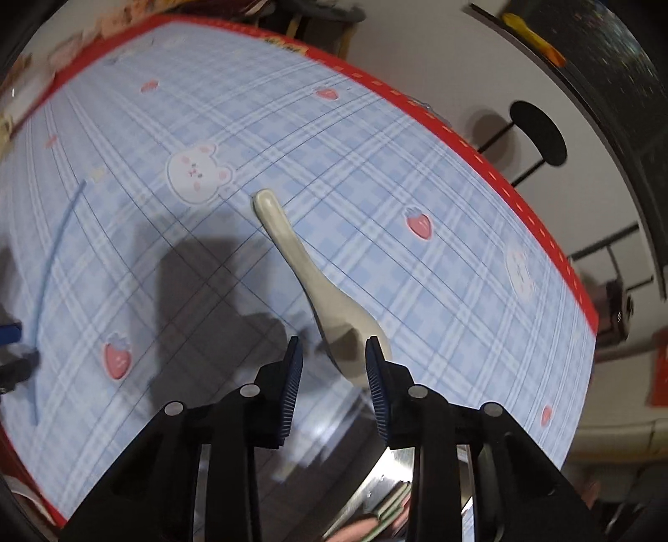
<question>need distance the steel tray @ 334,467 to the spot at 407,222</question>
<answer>They're about 0.192 meters apart.</answer>
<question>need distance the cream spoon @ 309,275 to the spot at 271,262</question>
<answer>They're about 0.027 meters apart.</answer>
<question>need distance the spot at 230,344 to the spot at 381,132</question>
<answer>They're about 0.236 meters apart.</answer>
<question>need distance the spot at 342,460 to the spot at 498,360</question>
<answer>They're about 0.157 meters apart.</answer>
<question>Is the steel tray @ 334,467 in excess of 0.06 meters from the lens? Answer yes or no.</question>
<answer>Yes.</answer>
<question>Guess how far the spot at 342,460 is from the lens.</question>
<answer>Roughly 0.136 meters.</answer>
